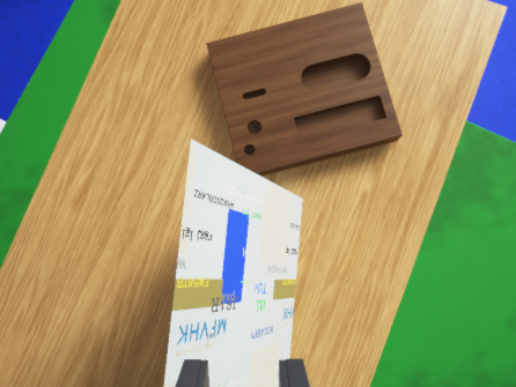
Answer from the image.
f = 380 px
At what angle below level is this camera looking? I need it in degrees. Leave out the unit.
79
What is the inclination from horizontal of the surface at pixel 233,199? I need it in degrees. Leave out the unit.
65
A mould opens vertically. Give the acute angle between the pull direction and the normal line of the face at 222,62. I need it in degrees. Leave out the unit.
0
